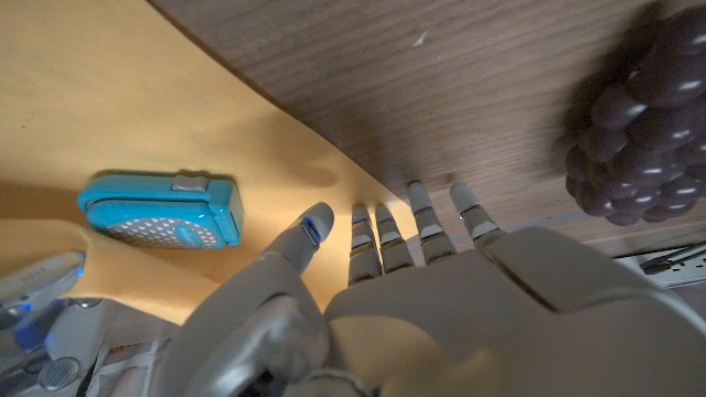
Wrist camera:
Would the spot at pixel 501,194 be farther from the viewpoint than the felt sheet at 121,89? Answer in JSON.
Answer: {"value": true}
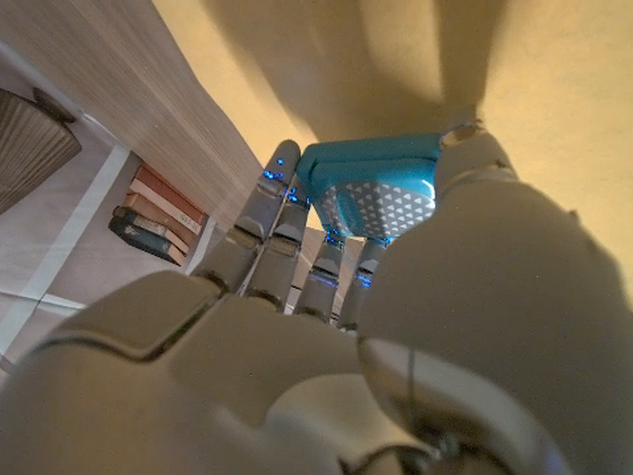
Would the felt sheet at 554,120 be farther from the viewpoint than the spot at pixel 383,107? Answer in JSON.
Answer: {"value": false}
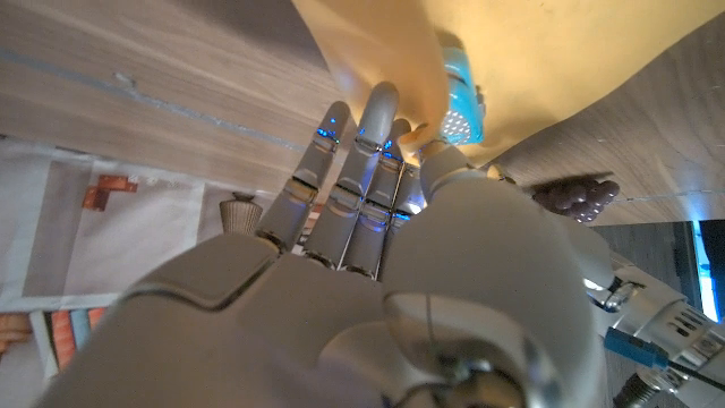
Would the spot at pixel 629,20 be farther from the viewpoint than the spot at pixel 553,111? Answer in JSON.
Answer: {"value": false}
